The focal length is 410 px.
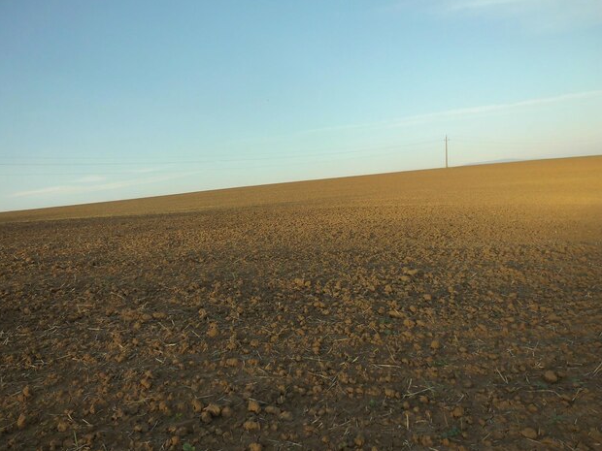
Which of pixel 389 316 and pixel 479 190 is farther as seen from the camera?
pixel 479 190

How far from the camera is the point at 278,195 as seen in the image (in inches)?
1561

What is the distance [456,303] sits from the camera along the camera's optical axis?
19.7 feet

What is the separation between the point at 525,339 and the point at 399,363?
1.59 m

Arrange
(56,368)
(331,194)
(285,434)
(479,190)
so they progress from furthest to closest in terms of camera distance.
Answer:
(331,194) > (479,190) > (56,368) > (285,434)

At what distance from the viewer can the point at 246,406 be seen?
361 cm

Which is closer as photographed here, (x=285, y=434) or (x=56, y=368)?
(x=285, y=434)

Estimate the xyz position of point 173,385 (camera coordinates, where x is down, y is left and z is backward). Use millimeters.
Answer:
(1537, 1224, -3939)

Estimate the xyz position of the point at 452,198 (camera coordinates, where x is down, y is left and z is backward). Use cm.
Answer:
(-169, -944, -2551)

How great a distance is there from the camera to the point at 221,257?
9259 mm

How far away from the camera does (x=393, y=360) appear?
14.2 ft

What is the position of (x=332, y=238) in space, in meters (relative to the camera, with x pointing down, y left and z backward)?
(0.35, -0.88, -11.45)

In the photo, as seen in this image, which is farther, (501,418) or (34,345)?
(34,345)

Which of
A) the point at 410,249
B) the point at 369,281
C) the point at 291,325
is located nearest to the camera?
the point at 291,325

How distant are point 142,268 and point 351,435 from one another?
6381mm

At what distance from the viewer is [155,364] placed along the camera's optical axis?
4.35 meters

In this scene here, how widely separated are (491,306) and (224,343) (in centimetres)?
369

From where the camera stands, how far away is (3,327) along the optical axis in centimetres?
538

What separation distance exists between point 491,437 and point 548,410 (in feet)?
2.12

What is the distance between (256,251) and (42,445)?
6753mm

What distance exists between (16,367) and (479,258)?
8.01m

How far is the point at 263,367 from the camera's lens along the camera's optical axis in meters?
4.27

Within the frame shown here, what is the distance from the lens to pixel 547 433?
310 cm
